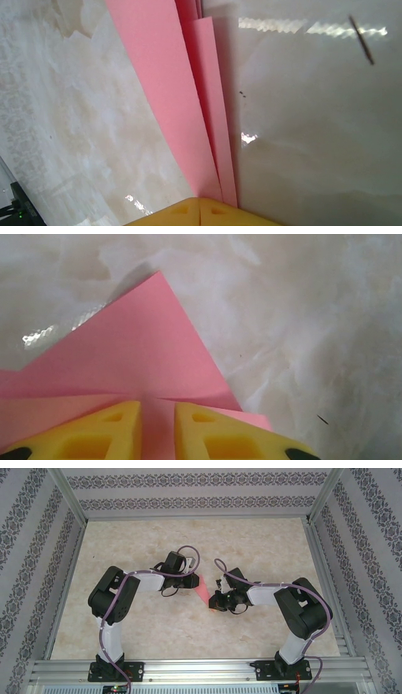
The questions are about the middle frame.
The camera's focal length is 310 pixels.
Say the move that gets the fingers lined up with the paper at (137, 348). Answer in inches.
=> left 0.3; up 0.6
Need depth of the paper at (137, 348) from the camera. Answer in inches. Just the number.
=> 3.9
